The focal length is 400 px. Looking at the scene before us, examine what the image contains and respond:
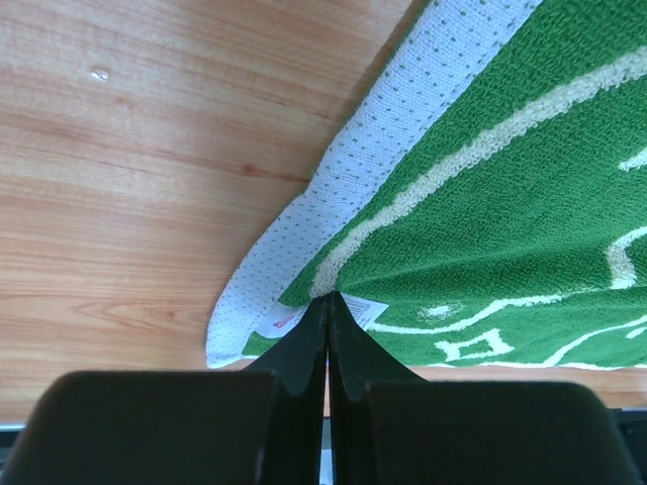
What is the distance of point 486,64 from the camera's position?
7.8 centimetres

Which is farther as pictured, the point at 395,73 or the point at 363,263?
the point at 363,263

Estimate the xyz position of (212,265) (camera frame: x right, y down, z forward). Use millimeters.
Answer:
(-38, 6, 126)

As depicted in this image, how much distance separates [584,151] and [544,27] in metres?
0.039

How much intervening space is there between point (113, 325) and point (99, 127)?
99 mm

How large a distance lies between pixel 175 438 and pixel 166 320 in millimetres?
135

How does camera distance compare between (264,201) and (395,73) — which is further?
(264,201)

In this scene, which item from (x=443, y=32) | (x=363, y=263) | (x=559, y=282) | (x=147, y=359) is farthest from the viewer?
(x=147, y=359)

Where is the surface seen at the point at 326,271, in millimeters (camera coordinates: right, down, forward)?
(-1, 8, 128)

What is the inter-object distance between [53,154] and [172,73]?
35mm

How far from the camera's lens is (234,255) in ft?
0.404

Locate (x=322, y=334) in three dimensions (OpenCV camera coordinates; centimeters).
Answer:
(-0.2, 2.3, 10.1)

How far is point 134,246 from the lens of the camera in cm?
11.4

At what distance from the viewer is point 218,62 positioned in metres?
0.072

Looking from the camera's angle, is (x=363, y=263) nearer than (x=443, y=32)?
No

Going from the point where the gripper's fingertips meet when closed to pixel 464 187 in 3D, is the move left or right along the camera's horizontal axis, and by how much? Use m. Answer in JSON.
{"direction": "right", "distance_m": 0.037}

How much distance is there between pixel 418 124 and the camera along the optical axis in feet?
0.288

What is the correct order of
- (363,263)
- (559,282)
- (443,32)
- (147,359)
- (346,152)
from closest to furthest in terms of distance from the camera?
(443,32)
(346,152)
(363,263)
(559,282)
(147,359)

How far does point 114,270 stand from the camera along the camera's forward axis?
12.2 centimetres

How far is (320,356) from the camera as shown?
0.086 m

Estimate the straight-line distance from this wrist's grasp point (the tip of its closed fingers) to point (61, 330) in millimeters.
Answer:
104

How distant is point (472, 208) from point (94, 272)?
0.379ft

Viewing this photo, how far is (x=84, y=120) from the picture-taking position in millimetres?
79

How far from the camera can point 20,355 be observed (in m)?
0.166

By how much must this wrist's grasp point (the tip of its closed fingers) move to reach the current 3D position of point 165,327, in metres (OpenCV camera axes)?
(-0.066, 0.013, 0.010)

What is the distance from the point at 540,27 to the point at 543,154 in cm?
3.4

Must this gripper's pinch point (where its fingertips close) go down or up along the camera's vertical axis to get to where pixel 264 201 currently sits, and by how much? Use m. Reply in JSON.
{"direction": "up", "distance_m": 0.032}
